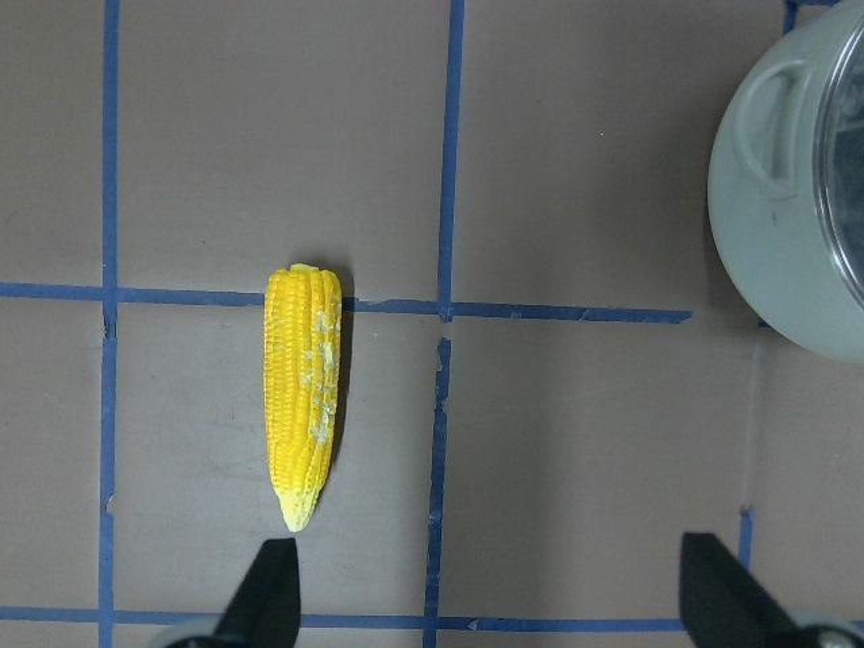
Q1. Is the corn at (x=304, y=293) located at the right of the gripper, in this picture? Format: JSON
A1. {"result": false}

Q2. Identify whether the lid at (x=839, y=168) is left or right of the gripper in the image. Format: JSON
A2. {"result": "right"}

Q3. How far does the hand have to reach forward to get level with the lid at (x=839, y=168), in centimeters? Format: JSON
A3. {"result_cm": 19.2}

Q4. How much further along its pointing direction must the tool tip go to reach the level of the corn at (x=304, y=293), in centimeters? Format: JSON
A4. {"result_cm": 25.5}

